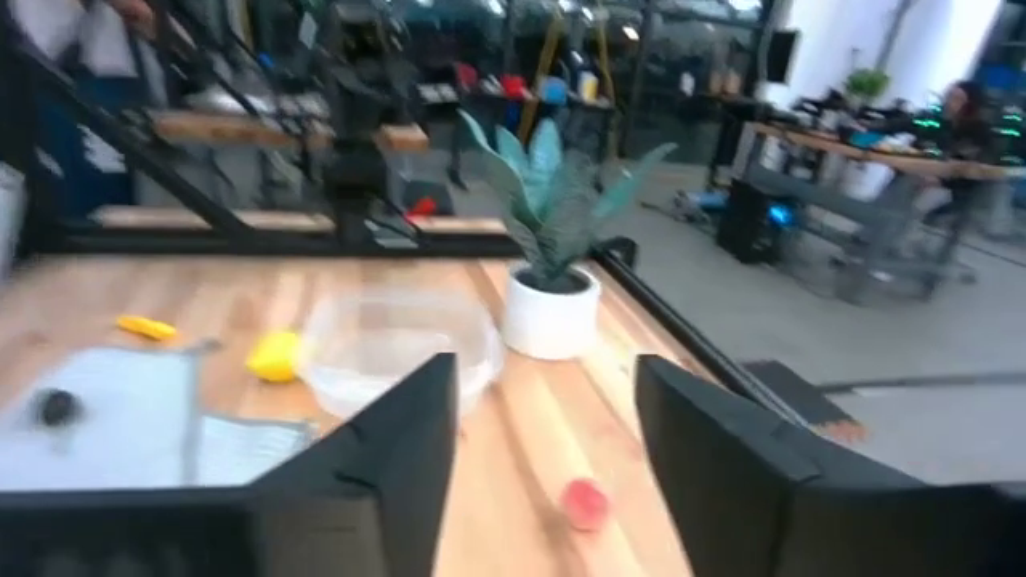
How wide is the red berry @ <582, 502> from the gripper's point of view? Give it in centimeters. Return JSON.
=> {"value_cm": 3.0}
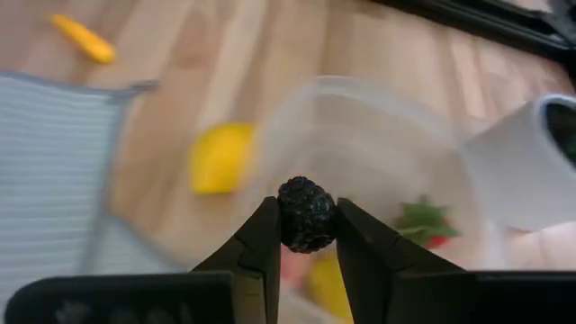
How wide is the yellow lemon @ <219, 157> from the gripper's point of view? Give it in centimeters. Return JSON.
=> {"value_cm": 3.6}
